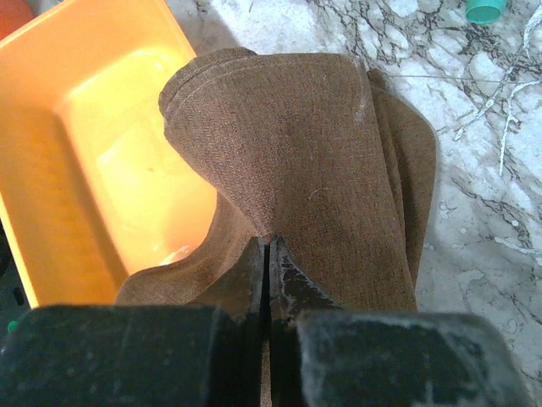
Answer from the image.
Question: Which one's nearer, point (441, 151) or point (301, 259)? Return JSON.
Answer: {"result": "point (301, 259)"}

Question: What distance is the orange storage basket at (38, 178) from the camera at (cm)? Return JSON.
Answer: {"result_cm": 25.4}

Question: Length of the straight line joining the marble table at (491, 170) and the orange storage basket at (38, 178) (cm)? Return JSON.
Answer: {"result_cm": 33.7}

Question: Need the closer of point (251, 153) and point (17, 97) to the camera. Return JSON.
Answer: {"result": "point (251, 153)"}

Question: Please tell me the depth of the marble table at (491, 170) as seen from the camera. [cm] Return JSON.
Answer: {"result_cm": 23.5}

